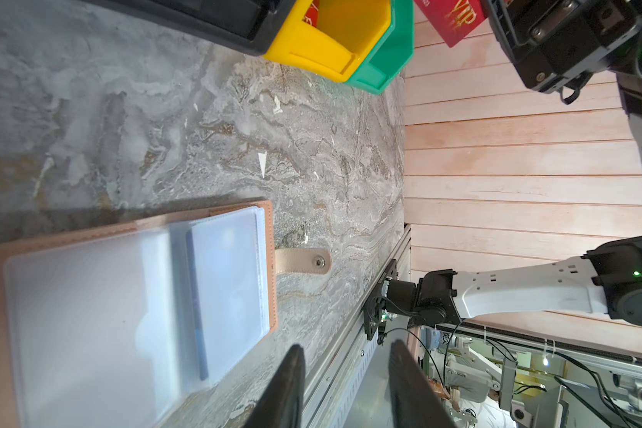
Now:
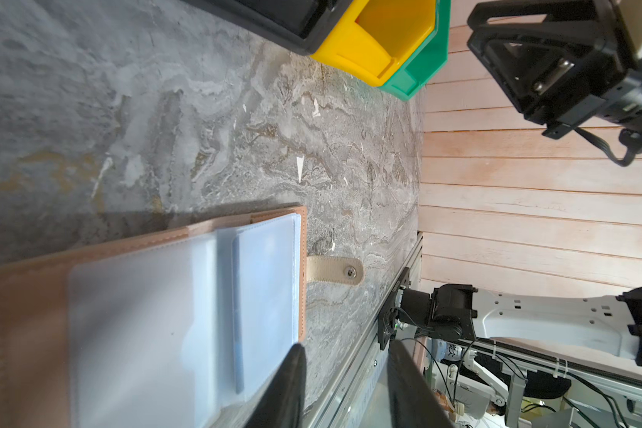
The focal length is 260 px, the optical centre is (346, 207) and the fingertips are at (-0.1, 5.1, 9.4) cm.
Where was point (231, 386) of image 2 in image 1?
[194, 373]
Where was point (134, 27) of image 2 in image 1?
[68, 33]
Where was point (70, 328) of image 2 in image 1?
[9, 314]
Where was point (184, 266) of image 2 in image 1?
[133, 257]
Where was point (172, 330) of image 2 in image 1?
[123, 318]
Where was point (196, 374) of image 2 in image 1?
[154, 361]
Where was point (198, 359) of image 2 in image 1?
[155, 346]
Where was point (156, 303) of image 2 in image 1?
[104, 292]
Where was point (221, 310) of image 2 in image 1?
[179, 300]
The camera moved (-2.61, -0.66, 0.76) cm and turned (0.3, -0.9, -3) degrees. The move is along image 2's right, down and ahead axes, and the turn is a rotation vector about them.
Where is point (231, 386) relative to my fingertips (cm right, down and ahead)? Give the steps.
Match in image 1: (194, 373)
Lens distortion: small
With the camera's turn undone = (194, 373) rotated by (-0.3, 0.9, 3) degrees = (191, 365)
Parallax in x = 191 - 231 = -40 px
Pixels from centre = 191 - 346 = -155 px
Depth = (focal length · move right - pixels from centre · move ahead) / parallax = (260 · (-2.61) - (-155) · 0.76) / (-40) = (-678.6 - (-117.8)) / (-40) = -560.8 / (-40) = 14.0 cm
Right of the camera ≈ -6.2 cm
Down from the camera ≈ 9.0 cm
Offset = (right, down, depth) - fingertips = (-6.2, 9.0, 14.0) - (-0.1, 5.1, 9.4) = (-6.1, 3.9, 4.6) cm
Is that point where the fingertips would close? no
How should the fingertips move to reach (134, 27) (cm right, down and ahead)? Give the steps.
Match in image 1: (68, 33)
Lens distortion: small
With the camera's turn undone = (68, 33) rotated by (-0.3, 0.9, 3) degrees = (87, 24)
Parallax in x = 87 - 134 = -47 px
Pixels from centre = 87 - 346 = -259 px
Depth = (focal length · move right - pixels from centre · move ahead) / parallax = (260 · (-2.61) - (-259) · 0.76) / (-47) = (-678.6 - (-196.84)) / (-47) = -481.76 / (-47) = 10.3 cm
Right of the camera ≈ -8.4 cm
Down from the camera ≈ -6.7 cm
Offset = (right, down, depth) - fingertips = (-8.4, -6.7, 10.3) - (-0.1, 5.1, 9.4) = (-8.3, -11.8, 0.9) cm
Is that point where the fingertips would close? no
